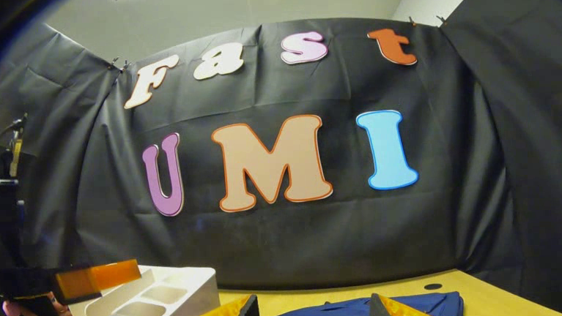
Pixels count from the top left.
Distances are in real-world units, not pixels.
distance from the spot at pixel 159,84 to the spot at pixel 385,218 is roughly 117.1 cm
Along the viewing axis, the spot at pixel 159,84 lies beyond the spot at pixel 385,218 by 27.3 cm.
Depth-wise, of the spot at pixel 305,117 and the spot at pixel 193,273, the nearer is the spot at pixel 193,273.
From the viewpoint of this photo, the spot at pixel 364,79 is 78.5 cm away.
